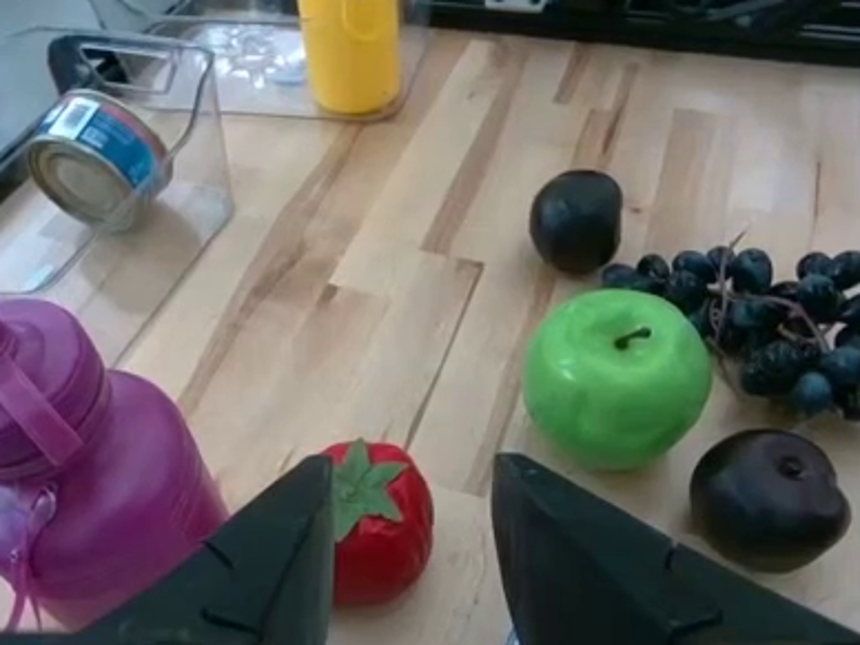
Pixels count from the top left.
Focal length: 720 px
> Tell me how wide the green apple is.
77 millimetres
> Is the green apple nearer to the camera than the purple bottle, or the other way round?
The purple bottle
